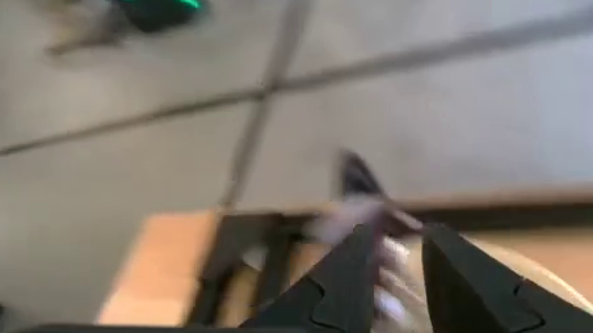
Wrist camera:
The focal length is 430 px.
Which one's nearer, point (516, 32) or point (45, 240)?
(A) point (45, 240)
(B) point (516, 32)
B
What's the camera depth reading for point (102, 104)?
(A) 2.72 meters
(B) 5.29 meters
A
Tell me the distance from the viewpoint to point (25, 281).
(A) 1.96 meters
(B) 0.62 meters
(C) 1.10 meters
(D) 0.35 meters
A
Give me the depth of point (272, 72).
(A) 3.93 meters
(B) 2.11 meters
B
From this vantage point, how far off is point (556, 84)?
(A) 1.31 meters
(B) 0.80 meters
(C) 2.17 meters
A
